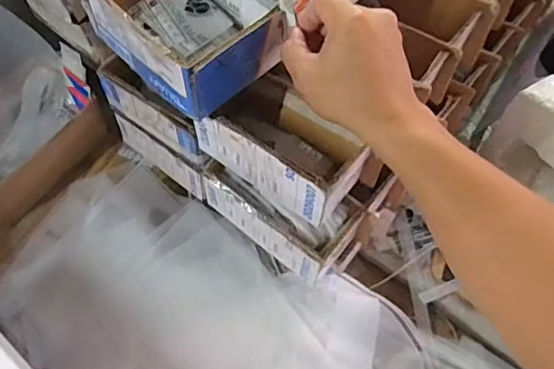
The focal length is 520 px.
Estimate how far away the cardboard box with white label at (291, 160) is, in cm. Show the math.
Opposite edges: (197, 121), (325, 222)
Real span ≈ 15.3 cm
Apparent span = √((325 - 197)² + (222 - 121)²) = 163 px
Depth = focal length · real span / apparent span = 520 · 15.3 / 163 = 48.8 cm
